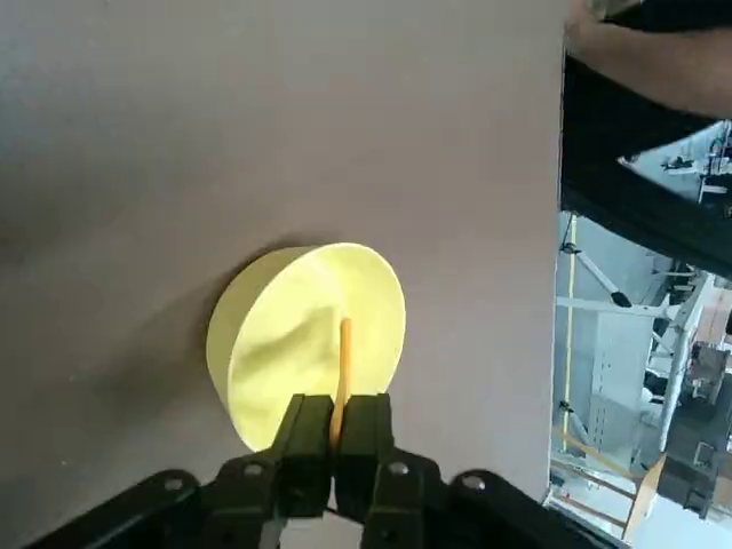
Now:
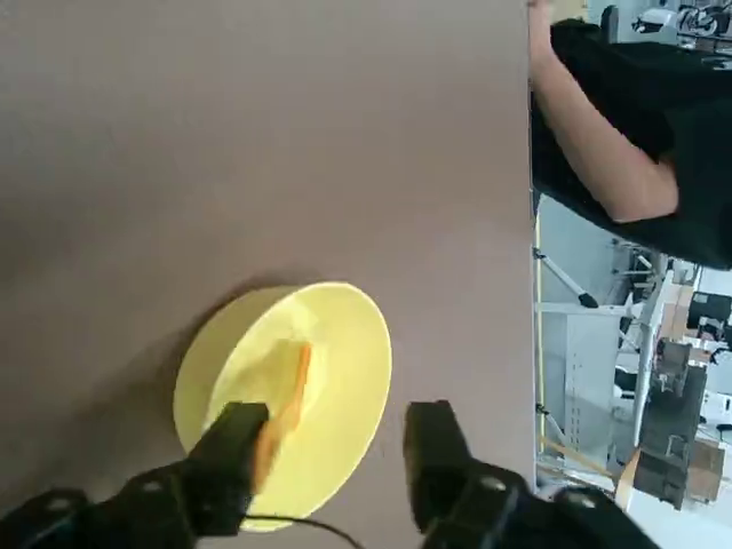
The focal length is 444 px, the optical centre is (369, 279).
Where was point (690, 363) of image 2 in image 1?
[726, 370]
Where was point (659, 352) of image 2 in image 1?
[693, 357]
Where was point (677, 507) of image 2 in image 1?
[702, 516]
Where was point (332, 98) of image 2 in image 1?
[361, 76]
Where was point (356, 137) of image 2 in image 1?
[383, 115]
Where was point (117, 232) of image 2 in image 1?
[160, 189]
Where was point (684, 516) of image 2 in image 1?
[710, 527]
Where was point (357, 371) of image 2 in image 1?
[371, 335]
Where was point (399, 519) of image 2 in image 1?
hidden
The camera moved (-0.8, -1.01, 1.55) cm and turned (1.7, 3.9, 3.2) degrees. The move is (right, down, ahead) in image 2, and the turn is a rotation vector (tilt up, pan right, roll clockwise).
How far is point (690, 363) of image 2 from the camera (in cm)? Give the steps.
Same point in image 1: (726, 370)
Lens distortion: small
Corrected for the turn = (726, 370) rotated by (-1.7, -3.9, -3.2) degrees = (685, 360)
Parallax in x = 685 − 690 = -5 px, too small to triangulate
Depth by eye ≈ 205.9 cm
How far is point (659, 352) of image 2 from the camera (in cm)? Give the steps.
Same point in image 1: (693, 357)
Lens distortion: small
Corrected for the turn = (693, 357) rotated by (-1.7, -3.9, -3.2) degrees = (654, 350)
Parallax in x = 654 − 659 = -5 px, too small to triangulate
Depth by eye ≈ 205.0 cm
